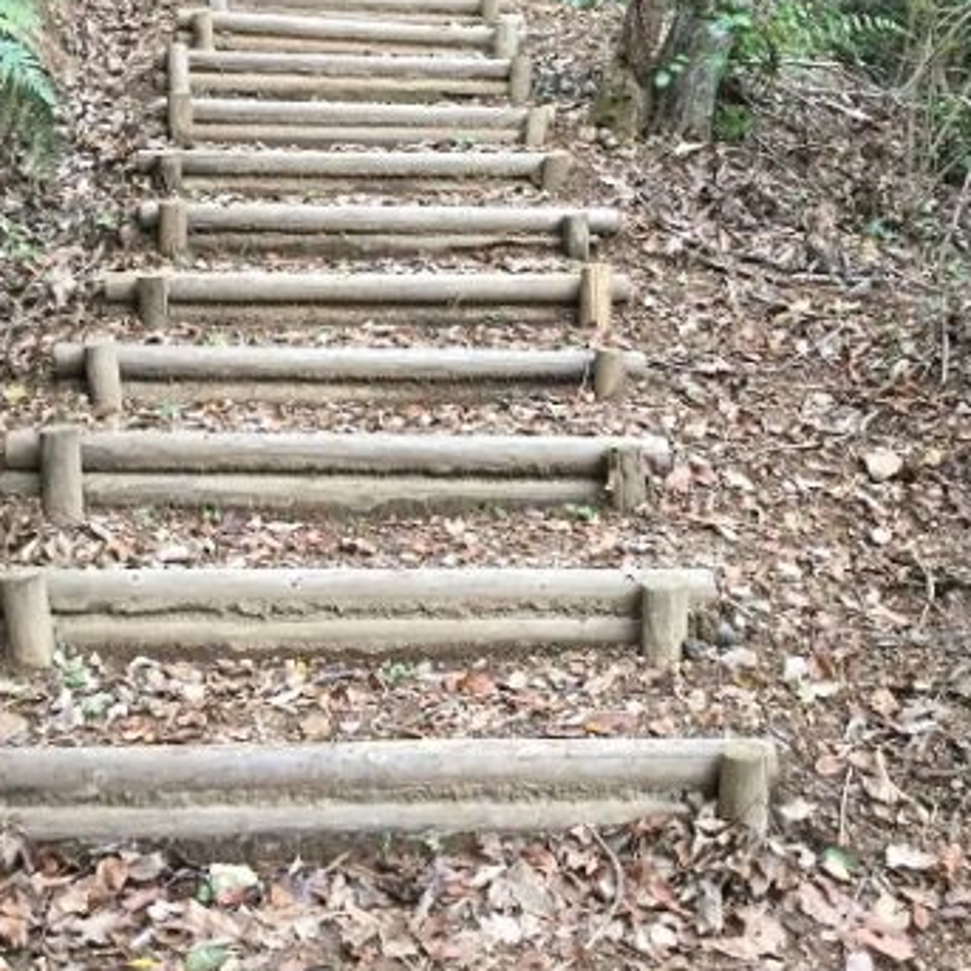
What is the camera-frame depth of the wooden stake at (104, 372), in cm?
561.7
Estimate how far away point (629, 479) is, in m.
5.254
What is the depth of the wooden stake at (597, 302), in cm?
634.8
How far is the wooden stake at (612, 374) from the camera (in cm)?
587.9
